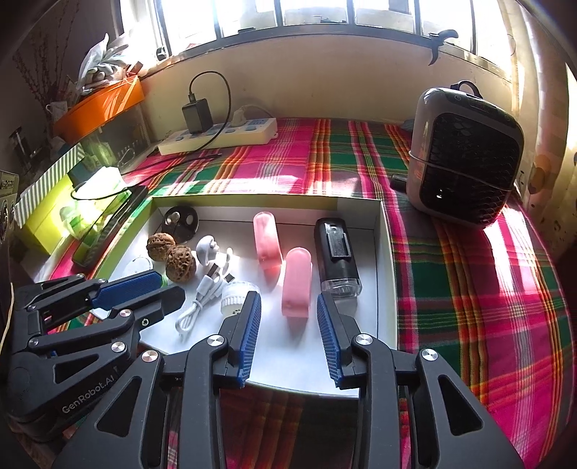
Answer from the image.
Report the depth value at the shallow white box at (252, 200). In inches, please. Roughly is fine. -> around 8 in
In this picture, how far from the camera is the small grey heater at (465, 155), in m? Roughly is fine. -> around 0.13 m
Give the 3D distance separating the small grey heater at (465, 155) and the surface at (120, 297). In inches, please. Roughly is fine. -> around 11 in
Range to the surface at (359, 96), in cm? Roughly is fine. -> around 37 cm
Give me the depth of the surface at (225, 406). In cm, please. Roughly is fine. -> around 11 cm
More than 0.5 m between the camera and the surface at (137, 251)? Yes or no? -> no
